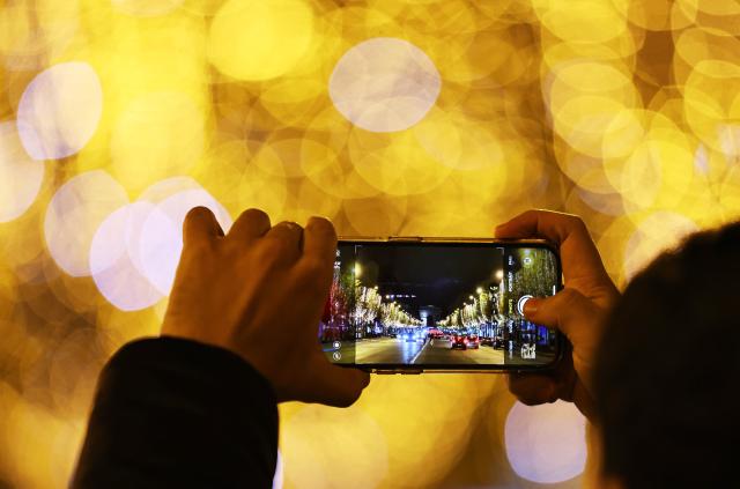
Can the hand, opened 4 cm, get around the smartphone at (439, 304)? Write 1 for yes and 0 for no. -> 0
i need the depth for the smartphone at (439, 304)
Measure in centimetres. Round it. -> The depth is 40 cm.
